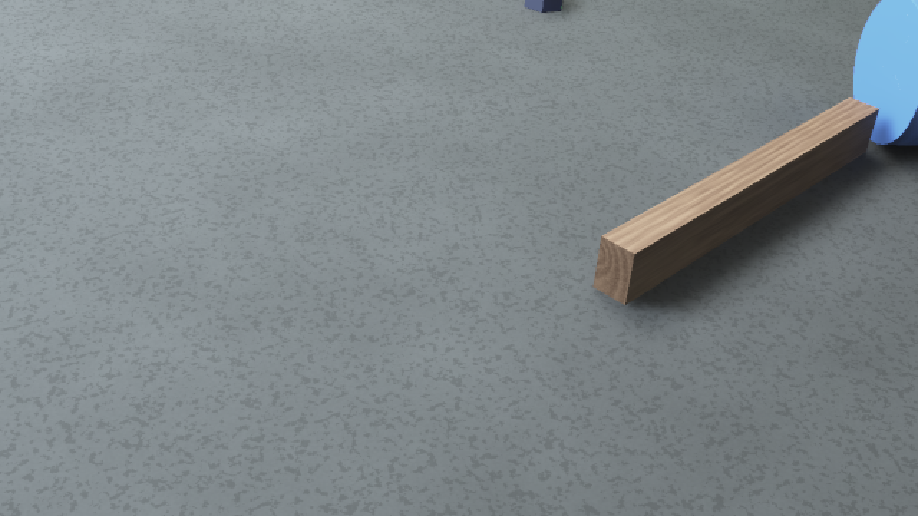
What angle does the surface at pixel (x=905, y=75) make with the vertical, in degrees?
0
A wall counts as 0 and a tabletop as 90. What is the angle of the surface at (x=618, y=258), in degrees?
0
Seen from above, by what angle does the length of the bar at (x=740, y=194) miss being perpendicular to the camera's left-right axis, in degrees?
43
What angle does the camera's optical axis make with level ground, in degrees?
34
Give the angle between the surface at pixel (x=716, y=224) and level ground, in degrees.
90
